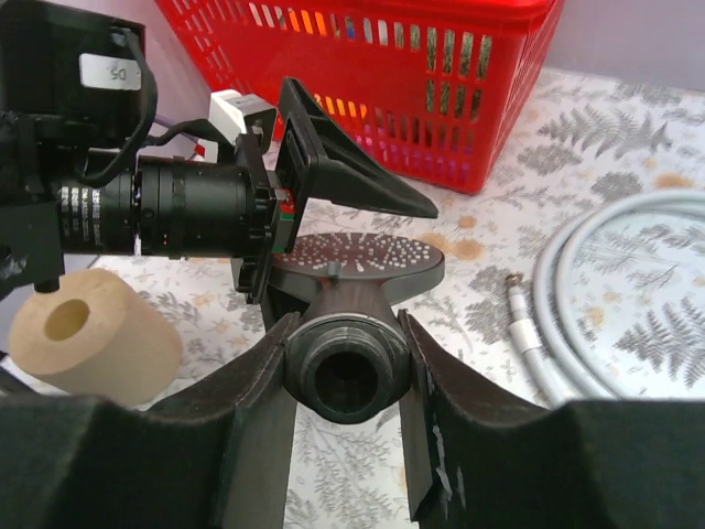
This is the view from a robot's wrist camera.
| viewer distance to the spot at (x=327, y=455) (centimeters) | 38 |
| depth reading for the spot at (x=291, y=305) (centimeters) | 28 |
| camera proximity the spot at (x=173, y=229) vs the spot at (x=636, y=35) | spot at (x=173, y=229) |
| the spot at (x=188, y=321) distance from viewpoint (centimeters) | 48 |
